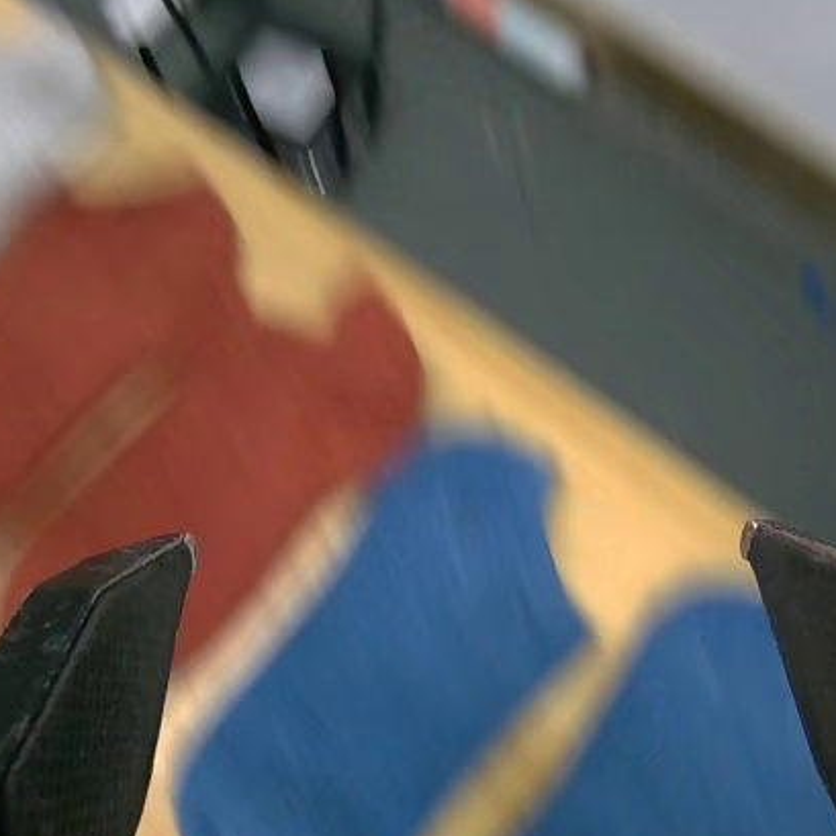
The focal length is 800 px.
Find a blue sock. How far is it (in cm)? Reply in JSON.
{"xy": [446, 620], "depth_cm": 28.9}
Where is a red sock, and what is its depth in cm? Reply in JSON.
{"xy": [276, 420], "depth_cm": 31.5}
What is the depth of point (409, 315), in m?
0.329
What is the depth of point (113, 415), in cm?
31.7
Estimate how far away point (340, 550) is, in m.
0.299
